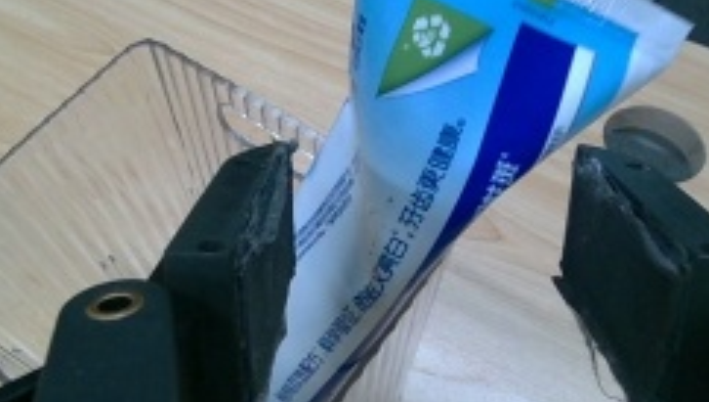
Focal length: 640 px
Tell me the distance from the viewpoint to the spot at pixel [24, 177].
A) 0.176 metres
B) 0.120 metres
C) 0.082 metres
-> A
What distance separates the spot at pixel [593, 247] from the camera?
A) 0.092 metres
B) 0.143 metres
-> A
How far off is the small grey round disc @ [651, 142] from whoever took this picture?
A) 0.168 metres
B) 0.317 metres
C) 0.089 metres
D) 0.047 metres
-> B
